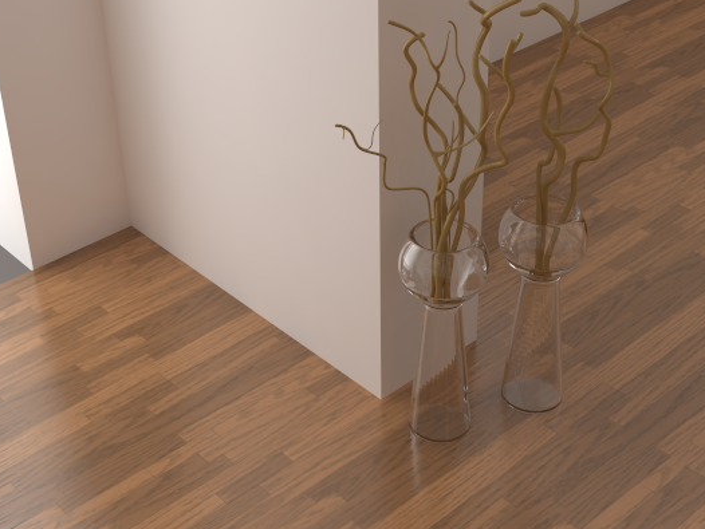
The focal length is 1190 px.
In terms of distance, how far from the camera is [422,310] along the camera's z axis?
2.74 meters

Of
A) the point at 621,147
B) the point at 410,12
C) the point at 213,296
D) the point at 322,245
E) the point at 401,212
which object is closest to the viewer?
the point at 410,12

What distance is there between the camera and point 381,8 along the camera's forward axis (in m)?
2.42

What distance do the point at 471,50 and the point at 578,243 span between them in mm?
492

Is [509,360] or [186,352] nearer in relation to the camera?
[509,360]

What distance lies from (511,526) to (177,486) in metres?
0.76

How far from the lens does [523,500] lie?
2.72m

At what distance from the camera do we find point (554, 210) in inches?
111

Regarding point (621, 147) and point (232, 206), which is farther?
point (621, 147)

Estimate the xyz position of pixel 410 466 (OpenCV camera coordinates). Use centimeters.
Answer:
(13, 47, 281)

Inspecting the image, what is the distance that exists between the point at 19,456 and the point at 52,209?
87 cm

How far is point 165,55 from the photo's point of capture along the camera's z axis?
3.12 meters

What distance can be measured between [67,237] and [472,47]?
147cm

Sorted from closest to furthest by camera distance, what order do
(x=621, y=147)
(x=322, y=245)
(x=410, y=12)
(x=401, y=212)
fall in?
(x=410, y=12), (x=401, y=212), (x=322, y=245), (x=621, y=147)

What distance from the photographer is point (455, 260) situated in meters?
2.57

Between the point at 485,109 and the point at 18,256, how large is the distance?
5.62 feet

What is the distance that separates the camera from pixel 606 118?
96.8 inches

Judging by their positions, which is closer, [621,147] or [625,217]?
[625,217]

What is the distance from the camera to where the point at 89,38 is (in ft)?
10.8

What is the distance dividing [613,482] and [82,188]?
172 centimetres

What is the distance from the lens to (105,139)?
137 inches

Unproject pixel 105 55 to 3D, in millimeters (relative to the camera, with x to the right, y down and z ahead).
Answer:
(-710, -599, 3346)

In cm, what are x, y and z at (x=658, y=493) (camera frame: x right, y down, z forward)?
(68, 51, 274)
